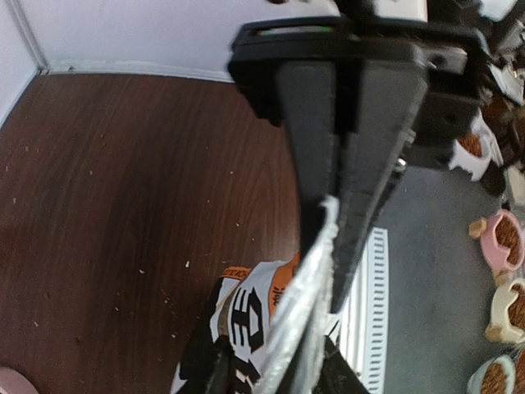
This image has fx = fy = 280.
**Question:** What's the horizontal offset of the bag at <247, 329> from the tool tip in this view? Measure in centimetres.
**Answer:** 1.5cm to the left.

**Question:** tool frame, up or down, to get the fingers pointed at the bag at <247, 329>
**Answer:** Down.

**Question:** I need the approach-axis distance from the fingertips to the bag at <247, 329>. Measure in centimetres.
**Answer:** 4.8cm forward.

